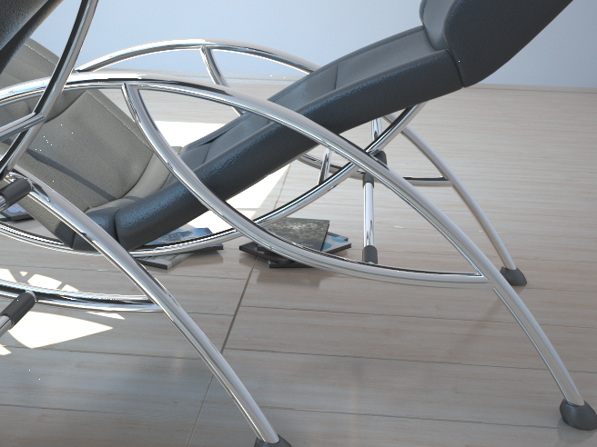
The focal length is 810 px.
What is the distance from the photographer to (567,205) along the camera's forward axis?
3.17 meters

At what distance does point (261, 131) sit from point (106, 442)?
66 cm

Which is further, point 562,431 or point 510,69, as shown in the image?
point 510,69

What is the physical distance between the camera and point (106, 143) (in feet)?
6.84

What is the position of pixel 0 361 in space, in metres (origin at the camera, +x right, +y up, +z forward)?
(-0.67, -0.31, 1.81)

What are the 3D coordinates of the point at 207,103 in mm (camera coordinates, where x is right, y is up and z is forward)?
(-585, 779, 5190)

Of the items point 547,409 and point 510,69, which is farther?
point 510,69

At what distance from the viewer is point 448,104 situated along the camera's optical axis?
5.46 metres

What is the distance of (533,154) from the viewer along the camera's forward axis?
158 inches

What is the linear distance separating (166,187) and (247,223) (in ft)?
0.64

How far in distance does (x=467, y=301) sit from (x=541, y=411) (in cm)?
57

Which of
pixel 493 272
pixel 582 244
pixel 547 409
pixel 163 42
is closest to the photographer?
pixel 493 272

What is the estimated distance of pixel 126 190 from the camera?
1975 millimetres

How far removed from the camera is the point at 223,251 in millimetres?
2545

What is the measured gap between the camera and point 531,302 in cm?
223

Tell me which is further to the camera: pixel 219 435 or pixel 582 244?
pixel 582 244

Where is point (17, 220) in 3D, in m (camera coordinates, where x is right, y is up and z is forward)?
(-0.97, 0.01, 2.77)

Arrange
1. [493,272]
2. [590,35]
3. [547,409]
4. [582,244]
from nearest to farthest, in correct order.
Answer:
[493,272]
[547,409]
[582,244]
[590,35]

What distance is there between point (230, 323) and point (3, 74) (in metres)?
0.83

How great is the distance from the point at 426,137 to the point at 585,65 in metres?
2.42

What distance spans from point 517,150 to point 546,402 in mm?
2576

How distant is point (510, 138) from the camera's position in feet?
14.4

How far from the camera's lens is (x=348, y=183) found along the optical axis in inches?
133
